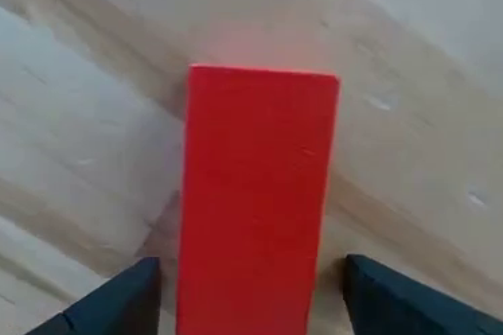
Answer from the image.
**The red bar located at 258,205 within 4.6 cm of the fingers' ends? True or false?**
True.

